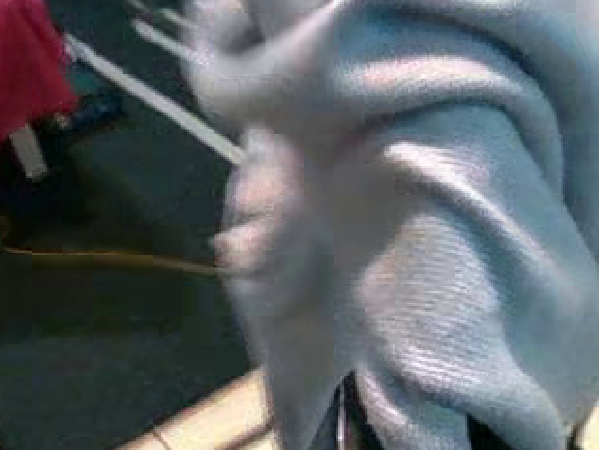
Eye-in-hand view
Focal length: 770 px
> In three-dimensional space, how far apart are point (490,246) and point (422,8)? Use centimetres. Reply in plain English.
Roughly 3.2 cm in a straight line.
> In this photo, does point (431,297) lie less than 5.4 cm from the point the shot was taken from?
no
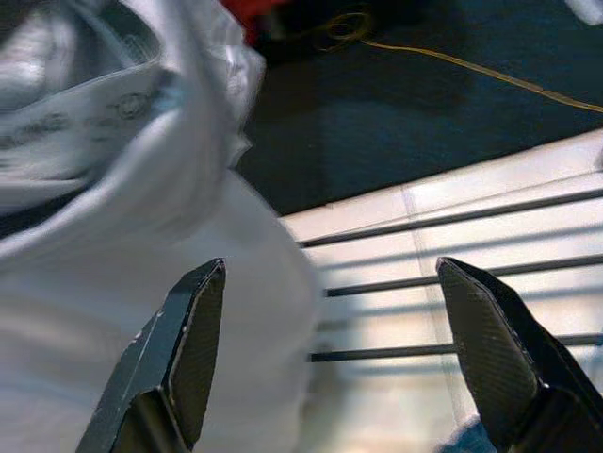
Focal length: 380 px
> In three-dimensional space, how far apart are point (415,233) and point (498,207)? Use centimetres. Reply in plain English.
Roughly 16.7 cm in a straight line.
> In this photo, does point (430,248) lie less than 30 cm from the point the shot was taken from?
no
